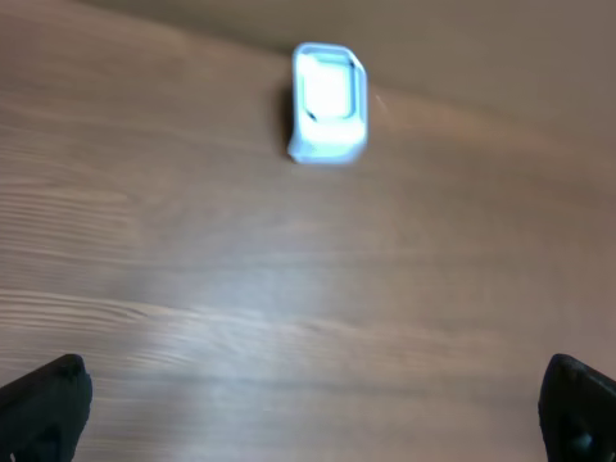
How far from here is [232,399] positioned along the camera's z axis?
447 mm

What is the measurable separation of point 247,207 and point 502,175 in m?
0.427

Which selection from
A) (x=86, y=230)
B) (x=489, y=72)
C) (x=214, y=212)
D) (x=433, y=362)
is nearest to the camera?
(x=86, y=230)

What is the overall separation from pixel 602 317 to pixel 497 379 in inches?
9.33

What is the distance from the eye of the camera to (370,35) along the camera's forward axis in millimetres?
670

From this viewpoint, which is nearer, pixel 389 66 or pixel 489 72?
pixel 389 66

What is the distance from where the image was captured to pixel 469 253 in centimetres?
61.3

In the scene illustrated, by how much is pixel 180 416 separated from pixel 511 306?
471 mm

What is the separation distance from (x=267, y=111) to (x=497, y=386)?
1.587 ft

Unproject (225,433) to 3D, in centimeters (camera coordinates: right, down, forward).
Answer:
(-8.8, 21.3, 43.5)

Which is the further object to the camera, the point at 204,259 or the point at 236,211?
the point at 236,211

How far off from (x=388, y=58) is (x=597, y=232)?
45.8 cm

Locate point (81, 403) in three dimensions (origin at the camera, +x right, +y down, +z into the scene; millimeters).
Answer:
(-52, 40, 93)

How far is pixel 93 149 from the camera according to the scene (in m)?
0.478

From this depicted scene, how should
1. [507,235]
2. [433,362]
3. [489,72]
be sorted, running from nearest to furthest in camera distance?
[433,362]
[507,235]
[489,72]

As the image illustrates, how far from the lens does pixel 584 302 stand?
66.0 cm

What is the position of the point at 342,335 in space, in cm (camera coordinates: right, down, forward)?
(4.1, 12.8, 51.1)

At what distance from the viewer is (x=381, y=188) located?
0.597 m

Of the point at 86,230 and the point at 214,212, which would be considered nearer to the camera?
the point at 86,230

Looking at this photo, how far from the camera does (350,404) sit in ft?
1.603

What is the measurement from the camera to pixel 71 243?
0.440 metres

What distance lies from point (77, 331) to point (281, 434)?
242 millimetres

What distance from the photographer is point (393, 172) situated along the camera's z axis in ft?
2.009
